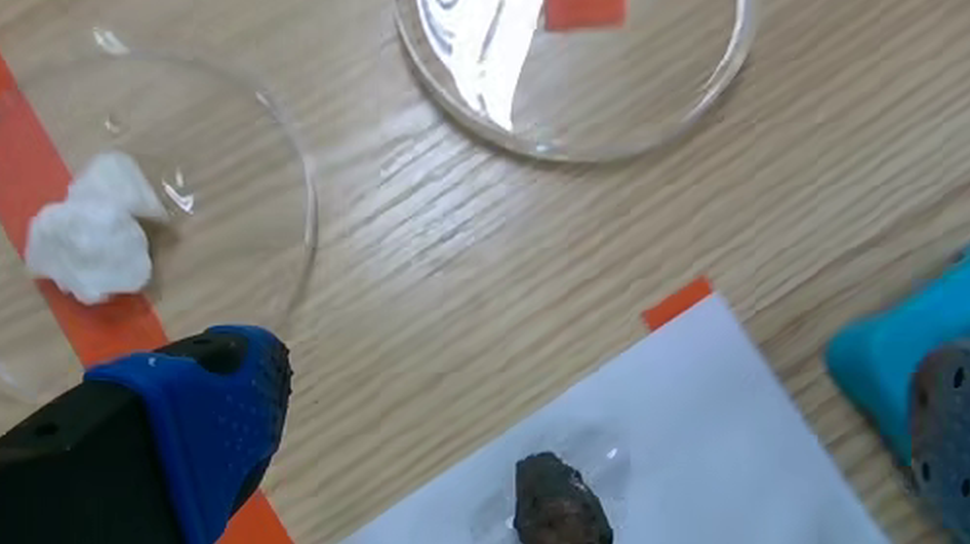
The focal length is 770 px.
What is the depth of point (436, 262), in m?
0.186
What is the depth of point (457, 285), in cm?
18.6
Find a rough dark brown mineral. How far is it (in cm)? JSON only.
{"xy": [565, 531], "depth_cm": 16.5}
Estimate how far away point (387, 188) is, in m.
0.189
